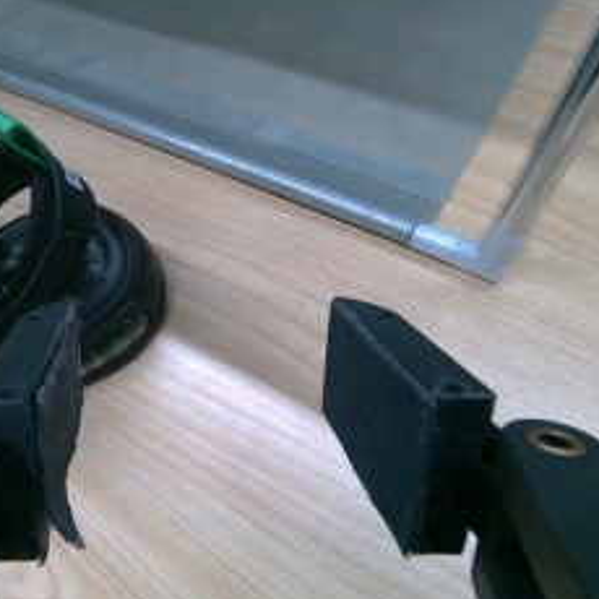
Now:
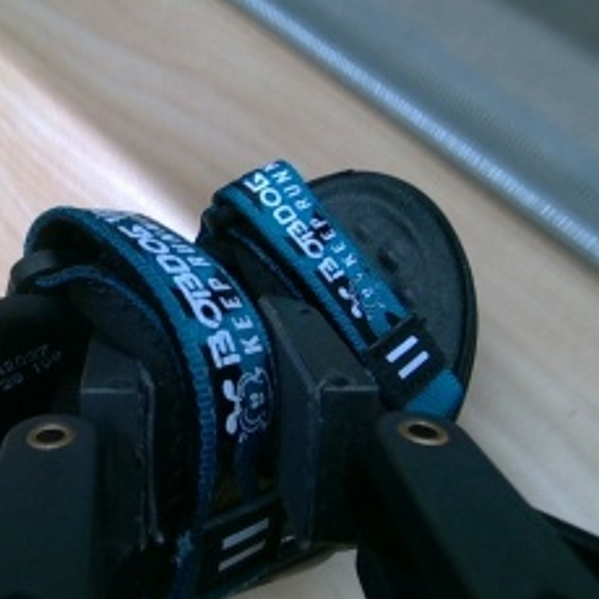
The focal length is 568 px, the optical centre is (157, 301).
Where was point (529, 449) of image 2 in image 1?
[270, 338]
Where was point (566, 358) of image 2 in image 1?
[291, 268]
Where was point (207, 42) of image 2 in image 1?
hidden
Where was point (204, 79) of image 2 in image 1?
hidden
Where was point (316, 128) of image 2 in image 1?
[92, 162]
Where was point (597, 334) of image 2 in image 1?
[312, 247]
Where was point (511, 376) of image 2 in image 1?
[251, 291]
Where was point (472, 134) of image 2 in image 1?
[206, 137]
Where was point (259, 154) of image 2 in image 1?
hidden
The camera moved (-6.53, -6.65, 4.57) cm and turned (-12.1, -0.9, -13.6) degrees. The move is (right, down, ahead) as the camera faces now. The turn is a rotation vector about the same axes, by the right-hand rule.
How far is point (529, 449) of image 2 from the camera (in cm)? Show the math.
In image 1: (270, 338)
Lens distortion: small
Corrected for the turn = (270, 338) rotated by (12.1, 0.9, 13.6) degrees = (282, 245)
Shift in x = 282 - 529 = -247 px
Pixels from centre = 282 - 157 = 125 px
Depth = (focal length * move right - pixels from centre * move ahead) / shift = (568 * (-6.53) - 125 * 4.57) / (-247) = (-3709.04 - 571.25) / (-247) = -4280.29 / (-247) = 17.3 cm
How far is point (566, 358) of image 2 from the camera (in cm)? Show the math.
In image 1: (291, 268)
Lens distortion: small
Corrected for the turn = (291, 268) rotated by (12.1, 0.9, 13.6) degrees = (323, 180)
Shift in x = 323 - 566 = -243 px
Pixels from centre = 323 - 157 = 166 px
Depth = (focal length * move right - pixels from centre * move ahead) / shift = (568 * (-6.53) - 166 * 4.57) / (-243) = (-3709.04 - 758.62) / (-243) = -4467.66 / (-243) = 18.4 cm
